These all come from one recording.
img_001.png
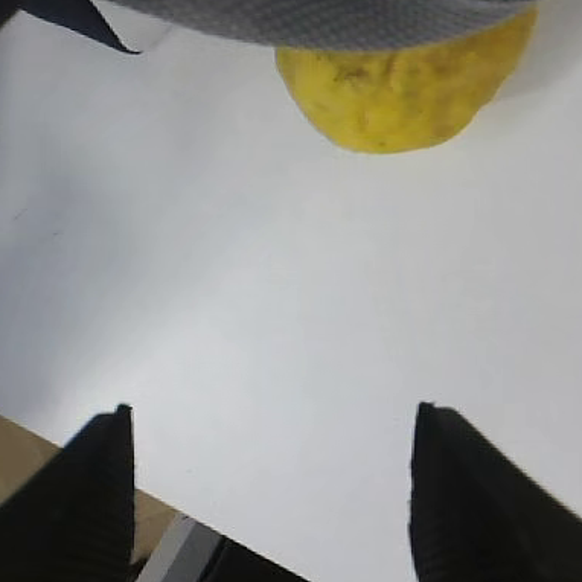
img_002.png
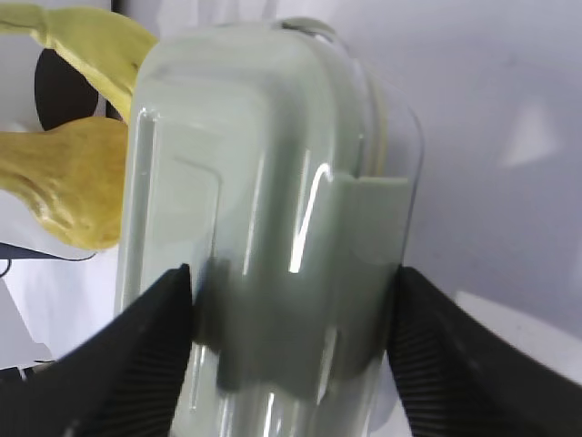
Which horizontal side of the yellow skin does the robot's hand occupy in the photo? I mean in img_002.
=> right
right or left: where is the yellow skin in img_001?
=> right
